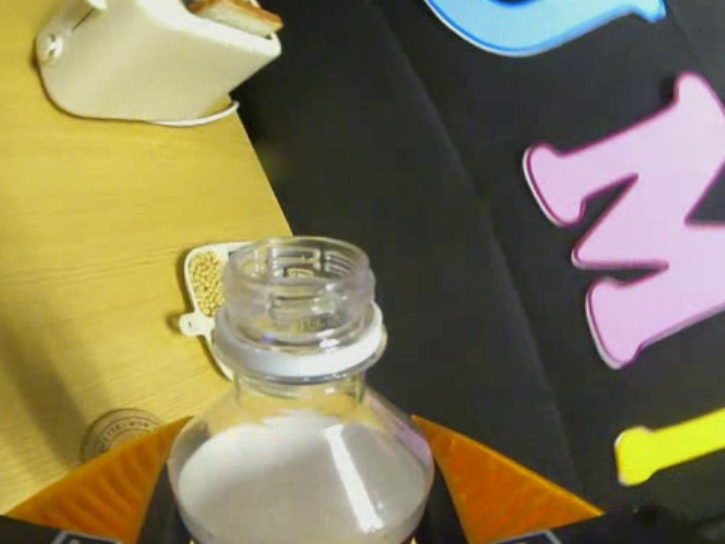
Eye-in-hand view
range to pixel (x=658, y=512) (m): 0.074
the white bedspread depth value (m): Can't see any white bedspread.
